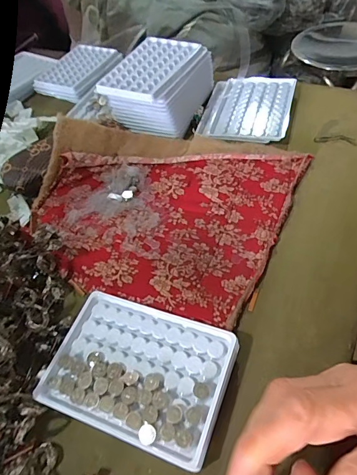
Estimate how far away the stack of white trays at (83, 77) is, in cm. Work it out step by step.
Endpoints: (34, 90), (122, 55)
Real size: about 15.6 cm
Size in the image = sqrt((122 - 34)^2 + (90 - 55)^2) = 95 px
Focal length: about 360 px
Depth = focal length * real size / size in the image = 360 * 15.6 / 95 = 59.1 cm
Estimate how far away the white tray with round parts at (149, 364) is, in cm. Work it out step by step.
Endpoints: (61, 343), (219, 412)
Real size: about 13.0 cm
Size in the image = sqrt((219 - 61)^2 + (412 - 343)^2) = 172 px
Depth = focal length * real size / size in the image = 360 * 13.0 / 172 = 27.2 cm
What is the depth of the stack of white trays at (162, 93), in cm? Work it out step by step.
Endpoints: (95, 87), (213, 87)
Real size: about 15.4 cm
Size in the image = 213 - 95 = 118 px
Depth = focal length * real size / size in the image = 360 * 15.4 / 118 = 47.0 cm
